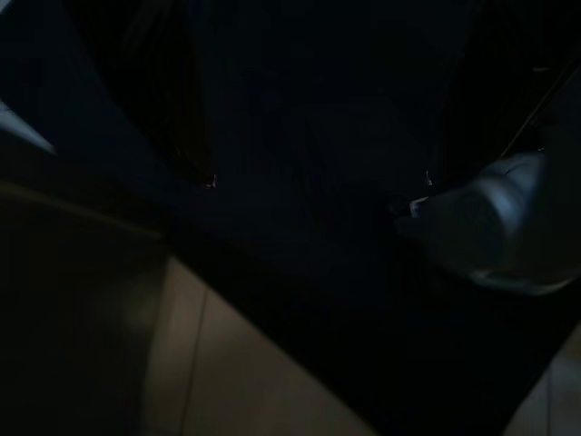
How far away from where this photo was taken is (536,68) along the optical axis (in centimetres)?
6.5

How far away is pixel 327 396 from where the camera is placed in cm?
60.6

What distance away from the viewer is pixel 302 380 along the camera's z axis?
0.617 metres

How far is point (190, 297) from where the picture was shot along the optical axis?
0.674 m

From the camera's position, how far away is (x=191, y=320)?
669mm

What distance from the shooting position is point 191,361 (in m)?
0.659

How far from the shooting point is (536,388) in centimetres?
56.6

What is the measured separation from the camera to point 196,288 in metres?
0.675

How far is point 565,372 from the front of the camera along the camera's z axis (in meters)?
0.563
